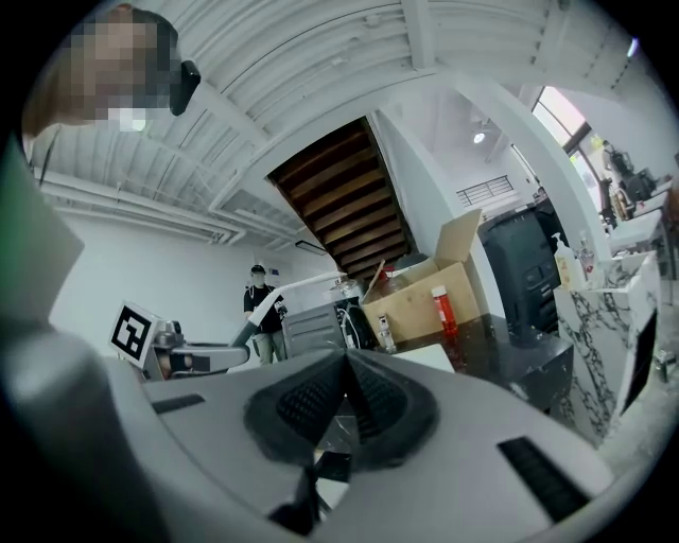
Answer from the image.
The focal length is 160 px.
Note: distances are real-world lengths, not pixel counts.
The estimated distance from the spot at [271, 262] to the spot at [279, 186] is one hundred sixty-nine centimetres.
Of the two, the spot at [474, 215] and the spot at [256, 180], the farther is the spot at [256, 180].
The spot at [242, 217] appears at a camera distance of one hundred ninety-three centimetres.
Measured from the camera, the spot at [464, 179] sits behind the spot at [363, 195] by three hundred thirty-eight centimetres.
The distance between the camera and the spot at [279, 186] comes out to one hundred seventy-two centimetres.
